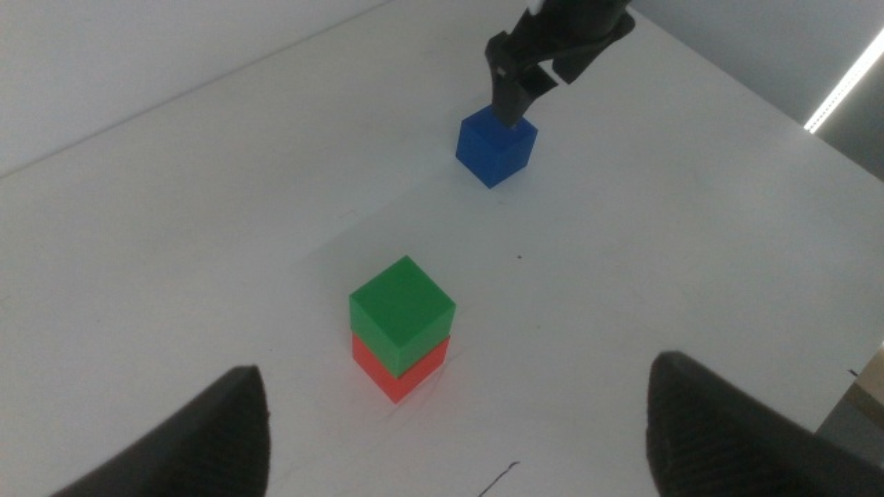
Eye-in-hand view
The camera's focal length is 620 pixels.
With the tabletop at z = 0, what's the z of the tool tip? Approximately 34.3 cm
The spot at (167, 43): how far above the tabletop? Approximately 9.2 cm
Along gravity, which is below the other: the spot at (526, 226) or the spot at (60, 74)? The spot at (526, 226)
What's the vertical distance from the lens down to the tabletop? Approximately 45.6 cm
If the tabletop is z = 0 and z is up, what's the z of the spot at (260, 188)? Approximately 0.0 cm
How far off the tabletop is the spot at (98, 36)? Approximately 12.0 cm
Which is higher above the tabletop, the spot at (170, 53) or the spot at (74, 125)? The spot at (170, 53)
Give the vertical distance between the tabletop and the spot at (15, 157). Approximately 4.4 cm
